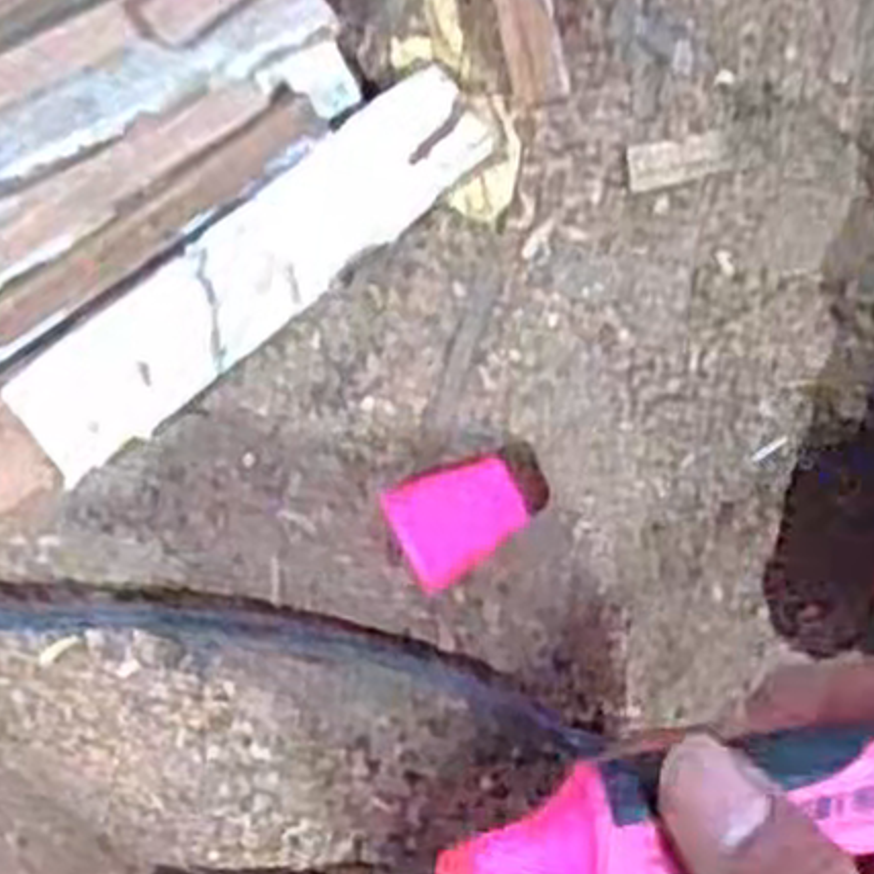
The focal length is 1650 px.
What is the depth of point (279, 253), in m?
0.380
